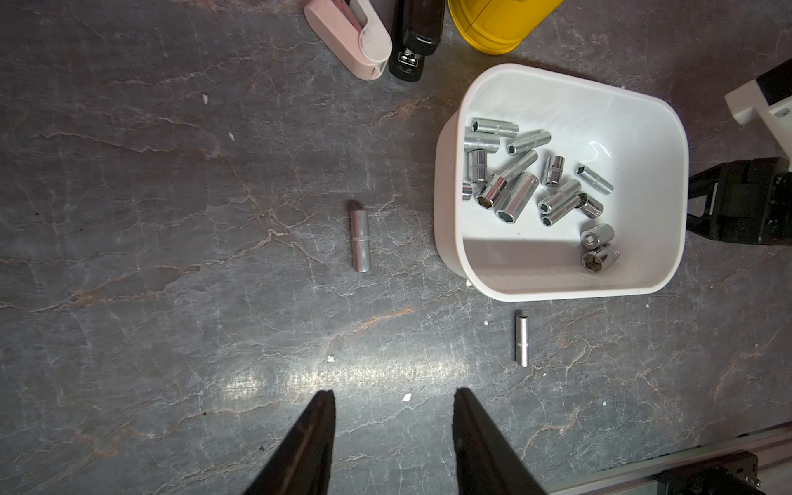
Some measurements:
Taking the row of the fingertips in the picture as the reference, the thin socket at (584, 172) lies above it.
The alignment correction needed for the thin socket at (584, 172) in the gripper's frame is 20.6 cm to the right and 1.9 cm up.
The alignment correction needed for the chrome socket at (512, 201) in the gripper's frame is 11.4 cm to the right and 0.3 cm up.
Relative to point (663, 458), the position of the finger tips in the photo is higher.
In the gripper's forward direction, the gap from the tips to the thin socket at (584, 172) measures 23.7 cm.
